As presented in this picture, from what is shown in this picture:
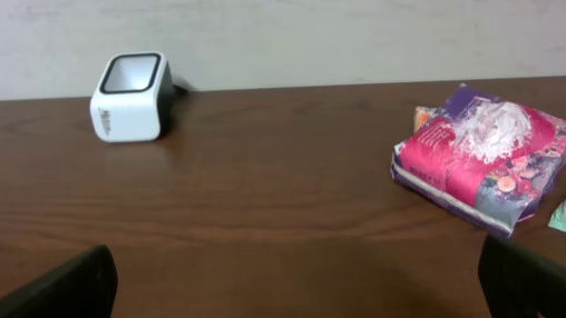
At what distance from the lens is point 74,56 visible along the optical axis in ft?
1.92

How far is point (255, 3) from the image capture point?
0.53 m

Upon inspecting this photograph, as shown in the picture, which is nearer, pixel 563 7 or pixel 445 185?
pixel 445 185

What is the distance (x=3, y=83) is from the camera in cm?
61.6

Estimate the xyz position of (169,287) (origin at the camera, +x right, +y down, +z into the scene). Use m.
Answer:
(-0.090, 0.102, 0.293)

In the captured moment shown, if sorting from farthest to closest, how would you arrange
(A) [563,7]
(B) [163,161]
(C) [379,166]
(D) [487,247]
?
(A) [563,7] > (B) [163,161] > (C) [379,166] > (D) [487,247]

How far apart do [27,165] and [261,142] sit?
0.966 feet

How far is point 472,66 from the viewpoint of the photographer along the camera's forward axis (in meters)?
0.58

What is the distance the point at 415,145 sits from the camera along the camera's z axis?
1.111 feet

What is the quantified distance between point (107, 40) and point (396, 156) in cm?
48.1

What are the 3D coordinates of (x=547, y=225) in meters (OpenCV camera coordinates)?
(0.236, 0.059, 0.318)

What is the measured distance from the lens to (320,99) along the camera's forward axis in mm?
562

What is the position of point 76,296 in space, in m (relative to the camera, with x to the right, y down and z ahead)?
(-0.044, 0.030, 0.079)

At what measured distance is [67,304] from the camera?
77 mm

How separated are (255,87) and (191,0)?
6.53 inches

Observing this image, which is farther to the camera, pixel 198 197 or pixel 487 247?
pixel 198 197

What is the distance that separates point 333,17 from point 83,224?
430mm

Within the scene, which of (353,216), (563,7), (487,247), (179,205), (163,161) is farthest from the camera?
(563,7)

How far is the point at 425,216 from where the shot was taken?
340mm

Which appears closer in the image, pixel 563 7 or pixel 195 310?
pixel 195 310

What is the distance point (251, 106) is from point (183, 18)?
16.9 centimetres

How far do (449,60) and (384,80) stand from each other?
0.350 feet

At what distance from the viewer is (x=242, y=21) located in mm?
543
